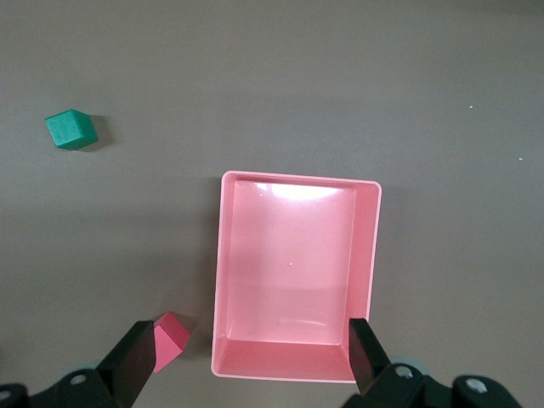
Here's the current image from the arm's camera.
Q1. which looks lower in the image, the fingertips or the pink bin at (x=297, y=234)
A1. the fingertips

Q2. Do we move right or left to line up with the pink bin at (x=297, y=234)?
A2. right

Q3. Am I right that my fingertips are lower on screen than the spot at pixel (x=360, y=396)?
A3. no

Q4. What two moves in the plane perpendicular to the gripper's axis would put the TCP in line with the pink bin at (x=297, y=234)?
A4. 2.3 in right; 1.6 in down

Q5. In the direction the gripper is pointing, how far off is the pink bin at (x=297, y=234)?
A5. approx. 16.7 in

